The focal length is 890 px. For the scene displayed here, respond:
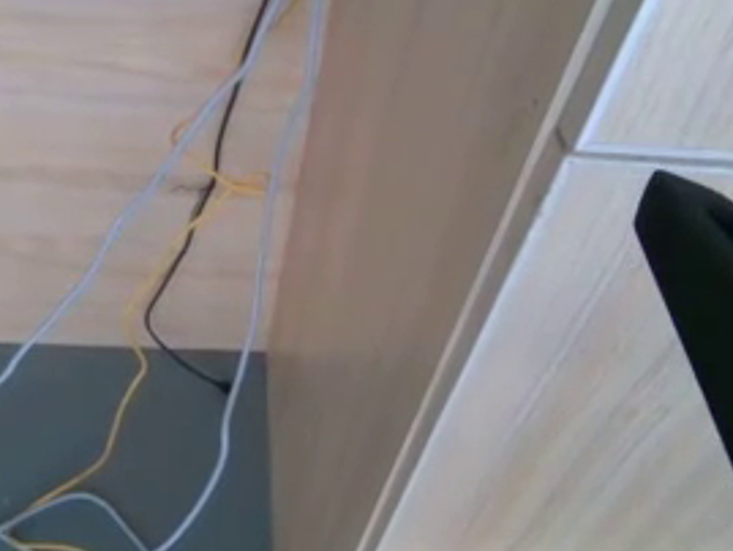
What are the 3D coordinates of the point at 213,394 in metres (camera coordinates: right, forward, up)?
(-0.192, 1.142, -0.151)

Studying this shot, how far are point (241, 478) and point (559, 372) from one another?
2.349 ft

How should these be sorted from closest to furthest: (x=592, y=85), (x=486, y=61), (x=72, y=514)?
(x=592, y=85)
(x=486, y=61)
(x=72, y=514)

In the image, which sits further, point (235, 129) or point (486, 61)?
point (235, 129)

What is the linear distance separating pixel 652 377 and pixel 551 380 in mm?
45

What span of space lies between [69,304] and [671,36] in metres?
0.924

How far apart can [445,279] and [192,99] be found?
497 millimetres

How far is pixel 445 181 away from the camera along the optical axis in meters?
0.486

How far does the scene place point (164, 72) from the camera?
0.865m

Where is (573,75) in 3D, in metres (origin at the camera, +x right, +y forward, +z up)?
(0.073, 0.344, 0.072)

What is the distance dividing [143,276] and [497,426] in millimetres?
683

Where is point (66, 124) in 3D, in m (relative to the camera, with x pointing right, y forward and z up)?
(-0.303, 0.898, 0.151)

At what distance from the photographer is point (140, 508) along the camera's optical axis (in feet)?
3.423

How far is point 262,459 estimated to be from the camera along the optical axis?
3.625 feet

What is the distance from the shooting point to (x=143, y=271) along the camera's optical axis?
1065mm

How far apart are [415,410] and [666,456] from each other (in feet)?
0.422

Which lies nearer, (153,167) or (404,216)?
(404,216)

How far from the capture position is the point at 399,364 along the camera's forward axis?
1.840 feet

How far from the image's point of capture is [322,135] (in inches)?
33.19

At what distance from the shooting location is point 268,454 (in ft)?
3.642

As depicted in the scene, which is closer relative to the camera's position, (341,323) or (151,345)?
(341,323)

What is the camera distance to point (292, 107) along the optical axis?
0.901 m

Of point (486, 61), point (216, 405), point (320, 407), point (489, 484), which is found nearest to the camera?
point (486, 61)
